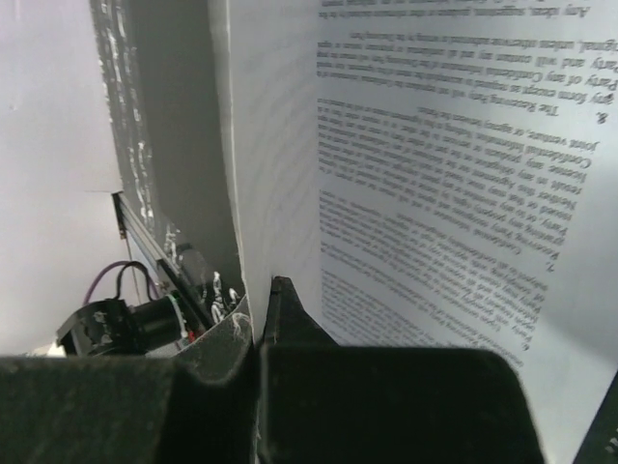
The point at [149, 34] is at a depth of 39.9 centimetres.
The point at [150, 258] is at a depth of 67.4 centimetres.
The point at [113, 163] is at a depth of 72.6 centimetres.
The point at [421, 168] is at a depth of 17.4 centimetres.
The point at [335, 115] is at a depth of 20.4 centimetres.
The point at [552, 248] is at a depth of 13.8 centimetres.
